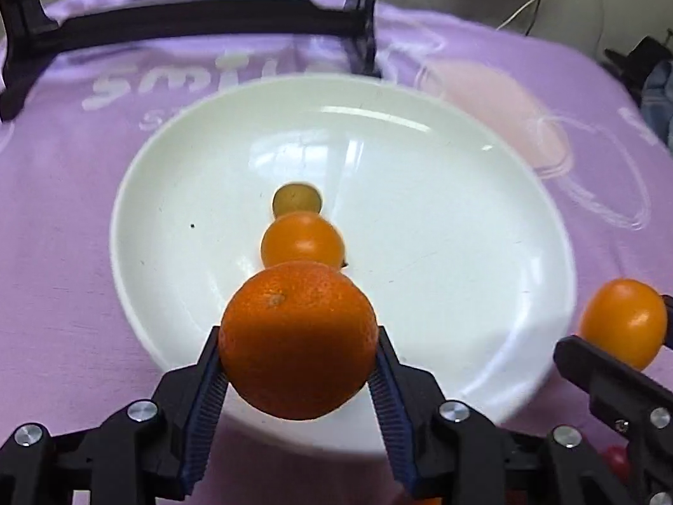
depth to the orange @ (297,338) (millimetres): 94
the orange @ (297,338) measured width (millimetres): 43
range to the white plate (millimetres): 224
